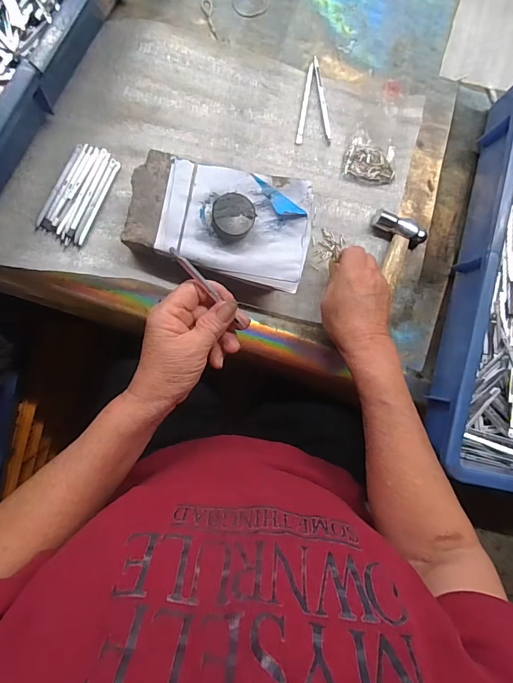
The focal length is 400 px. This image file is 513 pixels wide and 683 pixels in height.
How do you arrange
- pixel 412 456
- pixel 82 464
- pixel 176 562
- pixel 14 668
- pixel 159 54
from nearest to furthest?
pixel 14 668, pixel 176 562, pixel 82 464, pixel 412 456, pixel 159 54

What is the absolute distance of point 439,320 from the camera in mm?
448

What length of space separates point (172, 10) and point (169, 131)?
0.122 m

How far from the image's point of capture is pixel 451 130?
17.99 inches

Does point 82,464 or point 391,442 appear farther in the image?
point 391,442

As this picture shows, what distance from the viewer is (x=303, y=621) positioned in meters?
0.211

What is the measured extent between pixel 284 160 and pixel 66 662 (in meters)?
0.431

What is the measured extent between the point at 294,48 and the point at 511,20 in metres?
0.261

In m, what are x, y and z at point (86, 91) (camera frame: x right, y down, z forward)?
(-0.164, -0.241, 0.382)

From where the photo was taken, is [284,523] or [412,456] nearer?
[284,523]

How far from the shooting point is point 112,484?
0.327 metres

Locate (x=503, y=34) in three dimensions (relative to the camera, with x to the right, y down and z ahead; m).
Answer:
(0.282, -0.351, 0.454)

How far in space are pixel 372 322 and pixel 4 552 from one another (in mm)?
341

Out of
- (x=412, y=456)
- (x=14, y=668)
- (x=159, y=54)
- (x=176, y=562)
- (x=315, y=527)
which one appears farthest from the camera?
(x=159, y=54)

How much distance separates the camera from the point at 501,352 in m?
0.416

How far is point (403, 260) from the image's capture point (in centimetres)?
43.0

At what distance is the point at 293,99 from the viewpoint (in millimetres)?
420

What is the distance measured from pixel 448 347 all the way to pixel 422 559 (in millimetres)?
215

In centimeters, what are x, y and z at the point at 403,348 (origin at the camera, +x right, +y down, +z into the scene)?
(16.3, 0.8, 44.3)

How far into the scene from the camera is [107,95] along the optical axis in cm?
38.5

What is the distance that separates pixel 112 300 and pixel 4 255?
101 millimetres

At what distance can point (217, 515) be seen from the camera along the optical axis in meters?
0.278
